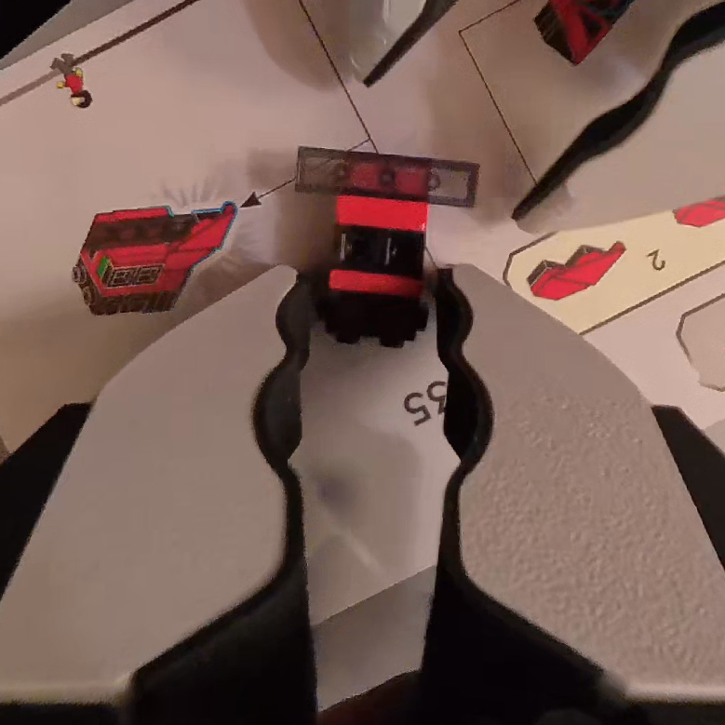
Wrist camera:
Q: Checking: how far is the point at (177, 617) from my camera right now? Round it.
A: The depth is 3 inches.
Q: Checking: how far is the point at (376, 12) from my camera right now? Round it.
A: The depth is 4 inches.
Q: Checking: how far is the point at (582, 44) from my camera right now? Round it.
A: The depth is 6 inches.
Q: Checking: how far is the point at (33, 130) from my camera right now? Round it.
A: The depth is 6 inches.
